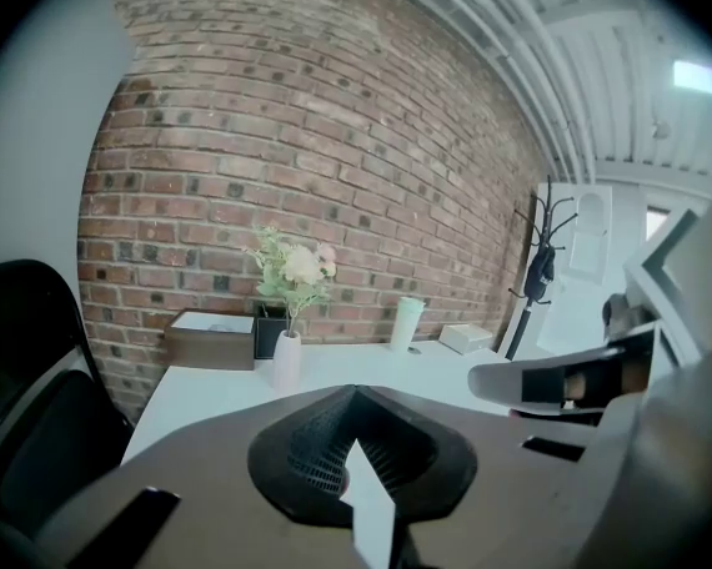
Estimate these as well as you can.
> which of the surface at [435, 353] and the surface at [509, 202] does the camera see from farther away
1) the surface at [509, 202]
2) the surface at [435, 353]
1)
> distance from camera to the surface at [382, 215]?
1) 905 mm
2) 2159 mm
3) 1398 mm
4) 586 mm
4)
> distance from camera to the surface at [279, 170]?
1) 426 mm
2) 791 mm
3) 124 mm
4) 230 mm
1)
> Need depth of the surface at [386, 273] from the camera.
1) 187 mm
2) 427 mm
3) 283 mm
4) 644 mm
4)
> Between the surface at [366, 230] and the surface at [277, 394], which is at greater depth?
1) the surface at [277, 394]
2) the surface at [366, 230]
2)
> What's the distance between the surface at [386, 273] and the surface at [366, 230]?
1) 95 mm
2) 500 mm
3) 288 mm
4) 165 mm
4)
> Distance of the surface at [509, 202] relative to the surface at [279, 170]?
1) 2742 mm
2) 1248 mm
2)
